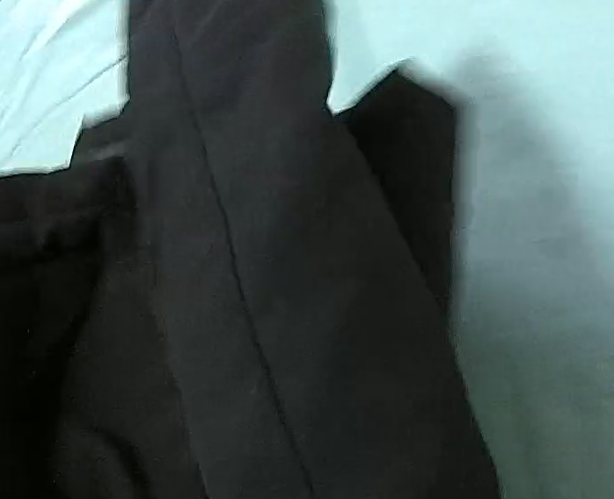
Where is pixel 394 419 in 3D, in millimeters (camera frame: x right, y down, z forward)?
(13, 24, 75)

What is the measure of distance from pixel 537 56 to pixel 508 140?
37mm

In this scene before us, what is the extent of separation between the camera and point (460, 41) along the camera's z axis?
0.656ft

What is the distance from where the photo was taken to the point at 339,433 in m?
0.07

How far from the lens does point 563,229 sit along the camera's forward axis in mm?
158

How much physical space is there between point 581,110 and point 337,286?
130mm

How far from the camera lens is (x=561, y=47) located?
6.82 inches

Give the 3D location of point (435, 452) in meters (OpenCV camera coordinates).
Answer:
(0.018, 0.029, 0.072)

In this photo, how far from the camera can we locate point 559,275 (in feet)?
0.51

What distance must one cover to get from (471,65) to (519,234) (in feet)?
0.23

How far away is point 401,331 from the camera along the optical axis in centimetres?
8.3

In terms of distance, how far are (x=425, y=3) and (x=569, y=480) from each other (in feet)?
0.63

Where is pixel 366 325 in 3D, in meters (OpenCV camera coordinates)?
(0.009, 0.011, 0.082)

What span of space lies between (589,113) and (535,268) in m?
0.06

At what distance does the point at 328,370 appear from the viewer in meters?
0.08

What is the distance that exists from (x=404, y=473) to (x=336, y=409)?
1.4cm

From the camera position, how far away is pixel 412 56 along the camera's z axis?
0.21 m

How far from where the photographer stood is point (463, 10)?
0.666 ft
